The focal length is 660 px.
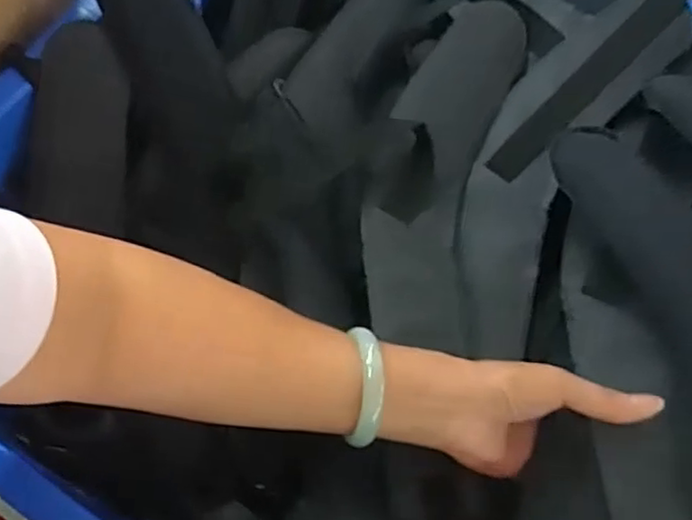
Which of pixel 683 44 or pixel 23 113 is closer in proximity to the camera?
pixel 23 113

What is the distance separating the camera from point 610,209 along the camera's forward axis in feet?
1.577

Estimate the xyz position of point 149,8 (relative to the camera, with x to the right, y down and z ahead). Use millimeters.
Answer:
(-144, -183, 476)

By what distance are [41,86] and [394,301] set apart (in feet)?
1.005

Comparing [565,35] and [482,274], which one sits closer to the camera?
[482,274]

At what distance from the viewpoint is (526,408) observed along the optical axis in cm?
41.0

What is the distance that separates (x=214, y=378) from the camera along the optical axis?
349 millimetres

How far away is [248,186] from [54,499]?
0.807 feet

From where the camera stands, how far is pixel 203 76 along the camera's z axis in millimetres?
483

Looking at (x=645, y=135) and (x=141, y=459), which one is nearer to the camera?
(x=141, y=459)

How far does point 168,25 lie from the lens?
1.564 ft

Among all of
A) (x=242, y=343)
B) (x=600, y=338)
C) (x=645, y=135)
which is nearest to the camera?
(x=242, y=343)

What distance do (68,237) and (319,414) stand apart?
0.170m

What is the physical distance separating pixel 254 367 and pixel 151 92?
241 millimetres

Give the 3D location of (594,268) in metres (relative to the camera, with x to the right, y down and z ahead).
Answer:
(0.167, 0.007, 0.476)

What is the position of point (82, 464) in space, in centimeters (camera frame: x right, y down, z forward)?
(-17.6, 13.7, 41.3)

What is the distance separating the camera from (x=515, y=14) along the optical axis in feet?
1.880

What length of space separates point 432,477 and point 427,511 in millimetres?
22

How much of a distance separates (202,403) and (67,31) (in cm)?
30.8

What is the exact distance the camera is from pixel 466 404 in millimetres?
399

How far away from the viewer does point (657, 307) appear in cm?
46.2

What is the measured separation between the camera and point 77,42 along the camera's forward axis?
47.9cm

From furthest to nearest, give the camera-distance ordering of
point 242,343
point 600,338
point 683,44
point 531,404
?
1. point 683,44
2. point 600,338
3. point 531,404
4. point 242,343
